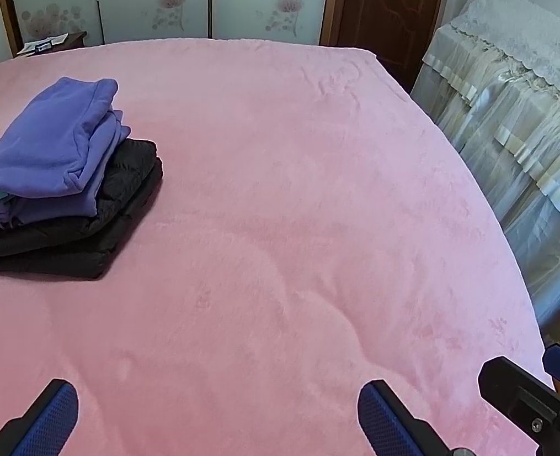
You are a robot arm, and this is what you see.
(1) depth of the bed at column 271, row 245
Roughly is fine.
Solution: about 62 centimetres
(2) How far back from the lens is the spot at pixel column 36, row 304? Roughly is fine.
Solution: about 46 centimetres
(3) Could you work out the distance between the bed at column 271, row 245 and the spot at pixel column 435, row 98? Roughly is fine.
Solution: about 163 centimetres
(4) I'd like the distance from the camera to the spot at pixel column 474, row 151. Roughly is fine.
Solution: about 132 centimetres
(5) what depth is the spot at pixel column 233, row 431 at
Roughly is fine.
Solution: about 39 centimetres
(6) Which is more close to camera, the spot at pixel column 435, row 98 or the spot at pixel column 154, row 307?
Solution: the spot at pixel column 154, row 307
